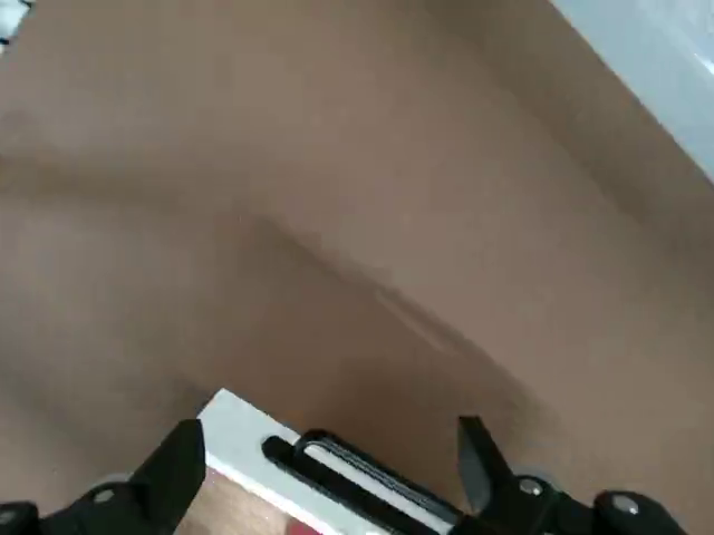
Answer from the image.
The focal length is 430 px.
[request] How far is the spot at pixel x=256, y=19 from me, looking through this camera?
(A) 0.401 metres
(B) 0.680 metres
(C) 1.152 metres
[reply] A
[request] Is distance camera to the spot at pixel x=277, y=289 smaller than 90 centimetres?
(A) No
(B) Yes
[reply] B
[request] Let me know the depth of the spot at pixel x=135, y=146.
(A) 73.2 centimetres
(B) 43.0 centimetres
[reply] B
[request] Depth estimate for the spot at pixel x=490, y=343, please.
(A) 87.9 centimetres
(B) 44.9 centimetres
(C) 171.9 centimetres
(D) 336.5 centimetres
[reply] B
